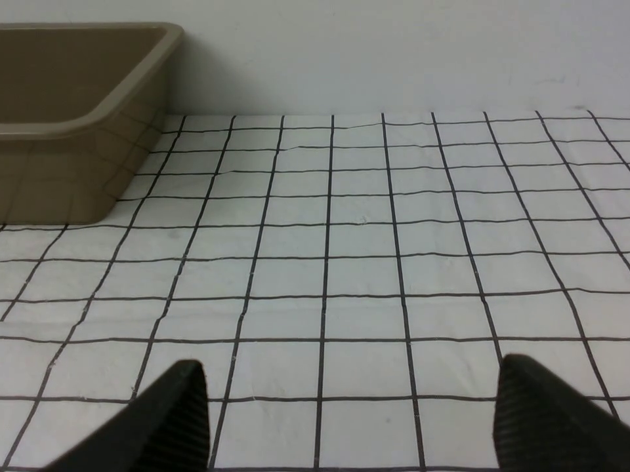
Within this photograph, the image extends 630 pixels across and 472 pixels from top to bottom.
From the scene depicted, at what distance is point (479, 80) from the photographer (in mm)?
547

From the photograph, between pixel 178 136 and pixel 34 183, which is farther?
pixel 178 136

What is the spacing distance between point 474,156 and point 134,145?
0.913 feet

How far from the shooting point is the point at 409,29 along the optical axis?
526 millimetres

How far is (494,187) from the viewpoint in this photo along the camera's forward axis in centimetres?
45.1

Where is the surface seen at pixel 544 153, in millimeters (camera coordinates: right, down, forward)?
(189, -68, 489)

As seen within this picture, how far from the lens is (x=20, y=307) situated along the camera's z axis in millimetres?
375

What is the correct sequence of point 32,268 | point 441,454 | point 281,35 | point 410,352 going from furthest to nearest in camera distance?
point 281,35 → point 32,268 → point 410,352 → point 441,454

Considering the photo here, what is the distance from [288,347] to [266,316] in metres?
0.030

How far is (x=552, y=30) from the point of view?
0.515m

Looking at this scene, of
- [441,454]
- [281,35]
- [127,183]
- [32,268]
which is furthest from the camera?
[281,35]

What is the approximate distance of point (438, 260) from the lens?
1.257ft

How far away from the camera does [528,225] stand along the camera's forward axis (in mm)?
407

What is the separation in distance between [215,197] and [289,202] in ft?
0.197

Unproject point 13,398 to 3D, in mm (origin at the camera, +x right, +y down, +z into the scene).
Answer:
(-156, 84, 312)

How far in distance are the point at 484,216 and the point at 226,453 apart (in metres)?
0.245

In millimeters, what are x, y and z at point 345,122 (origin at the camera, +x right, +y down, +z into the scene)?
(29, -107, 561)

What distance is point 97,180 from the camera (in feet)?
1.418

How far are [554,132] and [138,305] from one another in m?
0.374

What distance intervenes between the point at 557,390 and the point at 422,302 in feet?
0.834

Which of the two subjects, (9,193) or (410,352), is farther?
(9,193)

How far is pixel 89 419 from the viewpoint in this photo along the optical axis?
299 millimetres

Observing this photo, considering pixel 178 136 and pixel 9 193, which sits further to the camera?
pixel 178 136
